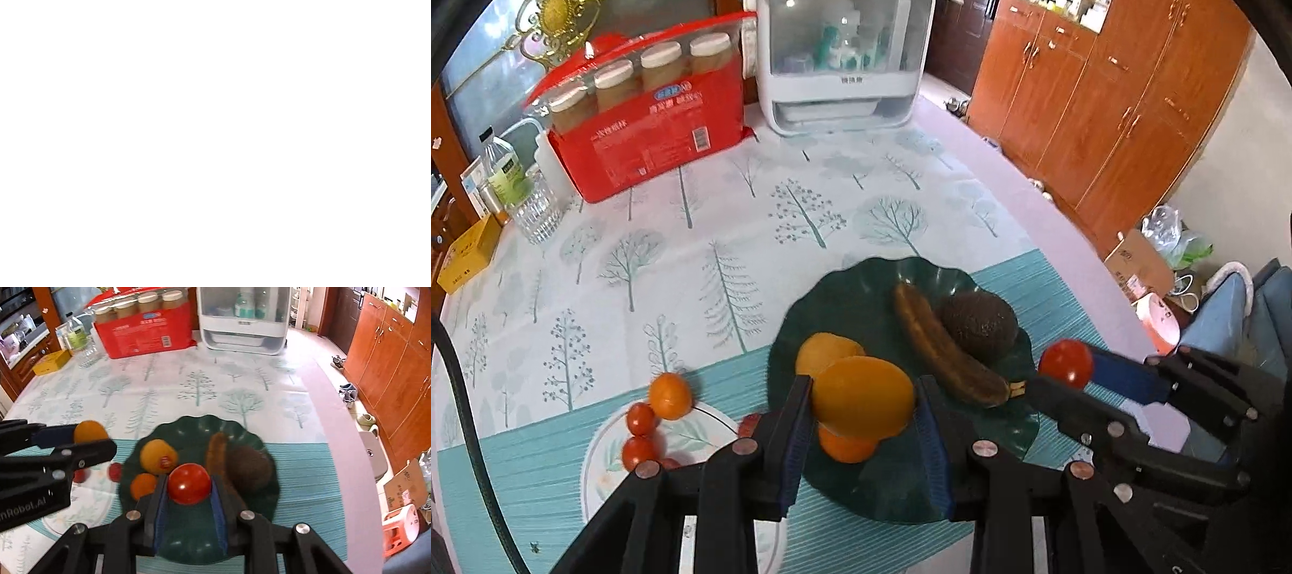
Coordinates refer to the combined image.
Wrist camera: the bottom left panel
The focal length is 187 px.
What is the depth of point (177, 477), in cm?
11.1
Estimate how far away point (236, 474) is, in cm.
24.0
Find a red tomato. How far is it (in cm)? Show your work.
Pixel: (189, 484)
Endpoints: (167, 484), (211, 484)
Span in the image = 211 - 167 = 44 px
Real span ≈ 2.7 cm
Distance from the camera = focal length × real span / span in the image = 187 × 2.7 / 44 = 11.5 cm
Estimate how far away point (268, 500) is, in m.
0.235
